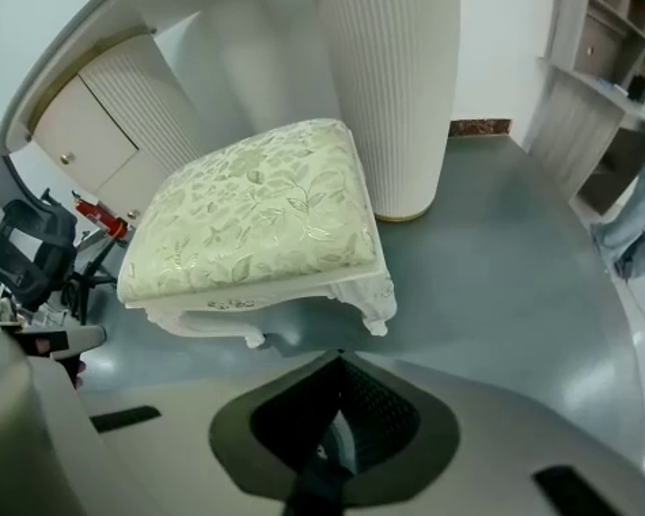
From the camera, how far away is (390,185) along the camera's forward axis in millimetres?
488

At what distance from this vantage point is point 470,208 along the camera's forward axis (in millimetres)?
566

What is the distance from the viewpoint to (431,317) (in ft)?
1.529

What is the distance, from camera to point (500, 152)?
63.6 centimetres

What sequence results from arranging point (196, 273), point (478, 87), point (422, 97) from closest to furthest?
1. point (196, 273)
2. point (422, 97)
3. point (478, 87)

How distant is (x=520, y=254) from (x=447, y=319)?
32.7 centimetres

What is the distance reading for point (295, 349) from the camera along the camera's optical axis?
20.45 inches

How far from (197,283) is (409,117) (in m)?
0.437

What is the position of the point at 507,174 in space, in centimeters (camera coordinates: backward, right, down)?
(-58.5, 71.8, -32.5)

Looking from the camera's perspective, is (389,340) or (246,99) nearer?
(389,340)

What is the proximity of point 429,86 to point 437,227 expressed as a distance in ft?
1.331

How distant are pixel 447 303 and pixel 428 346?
0.402 ft

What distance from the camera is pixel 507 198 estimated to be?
545 mm

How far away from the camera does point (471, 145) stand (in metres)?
0.683

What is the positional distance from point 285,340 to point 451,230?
58.1cm

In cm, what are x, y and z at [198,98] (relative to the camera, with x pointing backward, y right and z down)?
(-62.9, -50.8, -62.8)

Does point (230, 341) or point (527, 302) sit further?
point (230, 341)

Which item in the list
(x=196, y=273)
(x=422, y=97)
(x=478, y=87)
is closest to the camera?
(x=196, y=273)

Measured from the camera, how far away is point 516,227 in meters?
0.497

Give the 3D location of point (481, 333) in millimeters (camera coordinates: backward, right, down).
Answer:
(-410, 390, 193)

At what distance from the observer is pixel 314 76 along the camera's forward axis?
611 millimetres

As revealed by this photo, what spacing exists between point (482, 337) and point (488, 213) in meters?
0.399

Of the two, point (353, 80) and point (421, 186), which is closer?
point (353, 80)
